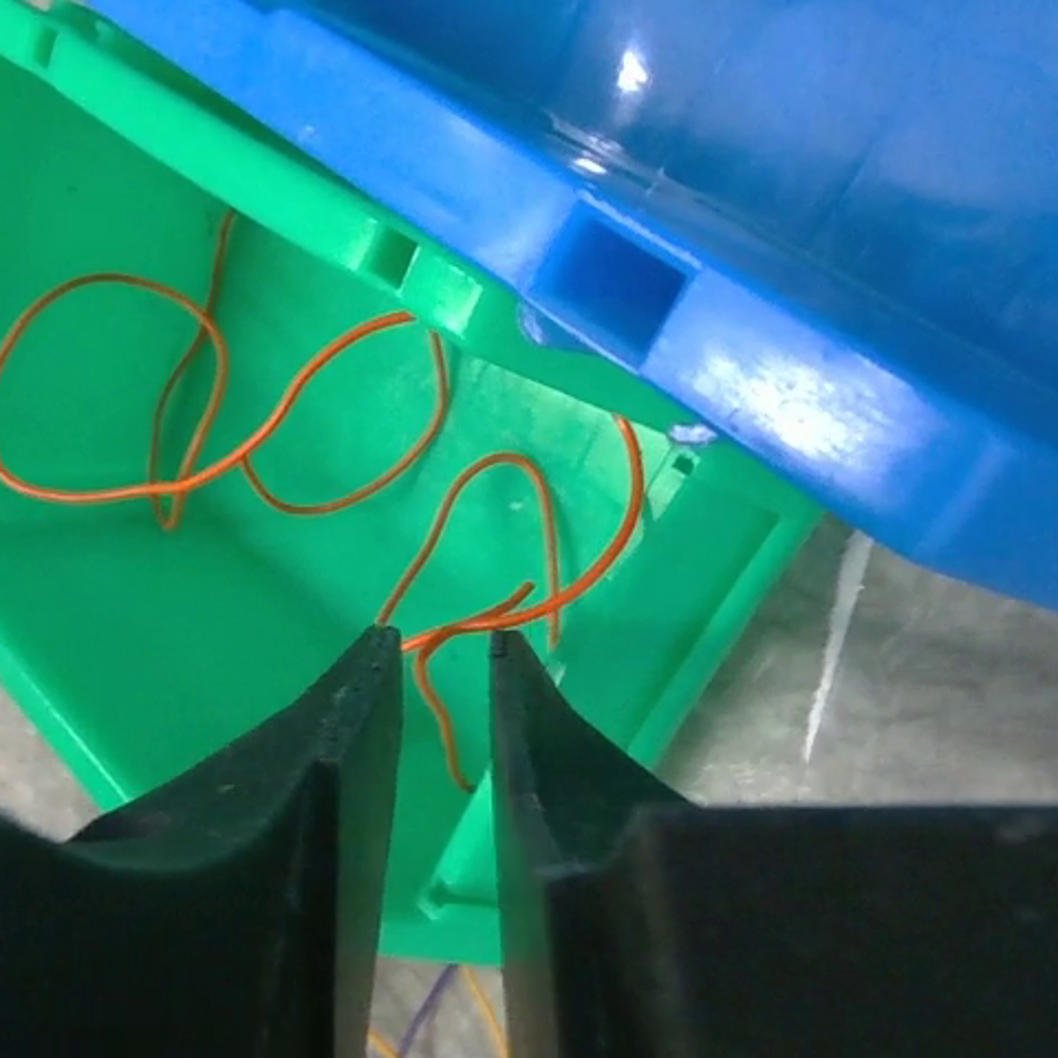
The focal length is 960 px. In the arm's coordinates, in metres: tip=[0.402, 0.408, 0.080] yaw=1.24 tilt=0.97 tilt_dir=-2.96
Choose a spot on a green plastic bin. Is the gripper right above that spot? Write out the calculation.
Green plastic bin: at (153, 633)
Going straight down, the gripper lands at: (623, 598)
Offset right in the picture ≈ -0.091 m
Offset up in the picture ≈ -0.010 m
Picture right, in the arm's axes = (cos(yaw), sin(yaw)) = (cos(1.24), sin(1.24)) = (0.325, 0.946)
Picture up, in the arm's axes = (-sin(yaw), cos(yaw)) = (-0.946, 0.325)
Move = offset right · picture right + offset up · picture up = -0.091 · (0.325, 0.946) + (-0.010) · (-0.946, 0.325) = (-0.020, -0.089) m
Goal = tip + move = (0.402, 0.408) + (-0.020, -0.089) = (0.382, 0.319) m
Distance to move = √((-0.020)² + (-0.089)²) = 0.091 m
Lined up (within 0.02 m)? 0.091 ≥ 0.02, so no
